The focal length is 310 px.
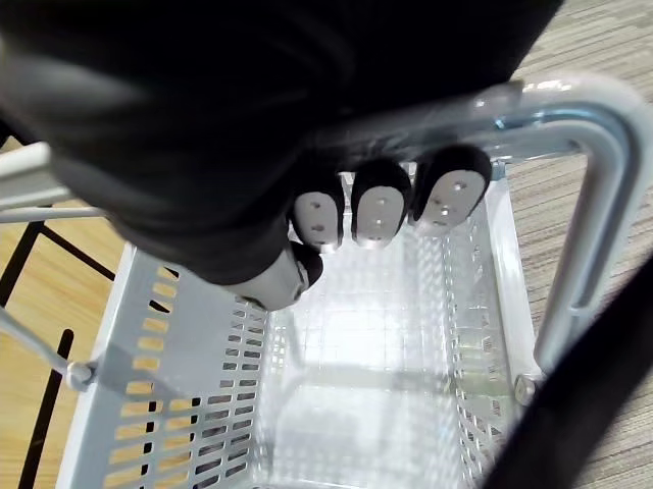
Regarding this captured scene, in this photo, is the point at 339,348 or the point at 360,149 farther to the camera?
the point at 339,348

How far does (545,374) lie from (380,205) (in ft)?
0.359

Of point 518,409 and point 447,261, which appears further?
point 447,261

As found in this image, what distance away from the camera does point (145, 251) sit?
0.240 ft

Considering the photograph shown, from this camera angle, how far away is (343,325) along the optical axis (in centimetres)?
36.9

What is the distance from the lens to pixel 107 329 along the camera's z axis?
7.88 inches

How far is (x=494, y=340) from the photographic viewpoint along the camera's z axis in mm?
186

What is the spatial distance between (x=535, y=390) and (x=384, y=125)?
129mm

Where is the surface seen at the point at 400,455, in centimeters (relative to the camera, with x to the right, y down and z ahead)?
(8.3, 20.1, 30.9)

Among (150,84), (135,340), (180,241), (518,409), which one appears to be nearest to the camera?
(150,84)

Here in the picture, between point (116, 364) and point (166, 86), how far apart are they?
0.703 feet

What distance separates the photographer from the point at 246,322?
13.53 inches

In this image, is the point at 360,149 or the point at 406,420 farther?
the point at 406,420

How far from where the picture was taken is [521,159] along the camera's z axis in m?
0.075

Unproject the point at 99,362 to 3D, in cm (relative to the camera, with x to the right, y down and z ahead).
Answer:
(-13.7, 6.7, 19.3)

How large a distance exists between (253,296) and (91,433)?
0.567 feet

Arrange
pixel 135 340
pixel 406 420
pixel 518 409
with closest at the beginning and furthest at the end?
pixel 518 409, pixel 135 340, pixel 406 420

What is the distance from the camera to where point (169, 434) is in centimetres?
24.3

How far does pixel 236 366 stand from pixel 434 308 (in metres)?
0.224

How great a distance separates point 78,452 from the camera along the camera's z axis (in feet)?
0.586

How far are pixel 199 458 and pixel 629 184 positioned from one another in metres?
0.331

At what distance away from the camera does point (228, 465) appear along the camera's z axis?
30.8 cm

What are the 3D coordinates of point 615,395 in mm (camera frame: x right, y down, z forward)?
(76, 35, 77)
